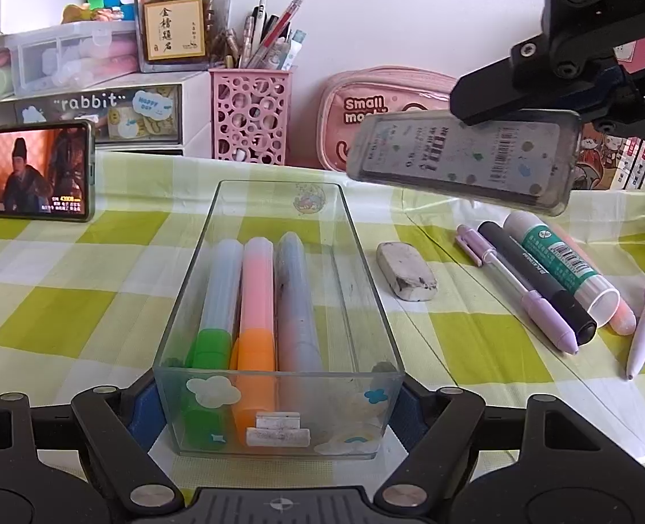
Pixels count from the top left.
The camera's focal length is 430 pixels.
Input: Please tell me the depth of the eraser at <406, 271> as seen from the camera. Roughly is fine.
Output: 0.23 metres
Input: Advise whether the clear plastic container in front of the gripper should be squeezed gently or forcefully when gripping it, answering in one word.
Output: Gently
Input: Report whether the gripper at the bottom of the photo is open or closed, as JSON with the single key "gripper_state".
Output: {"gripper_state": "open"}
Input: Along the viewing direction, how far away is the phone at <22, 171>? Roughly is fine.
Output: 0.26 metres
Input: What's the depth to the glue stick at <562, 259>? Roughly is fine.
Output: 0.24 metres
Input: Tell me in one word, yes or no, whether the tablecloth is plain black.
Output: No
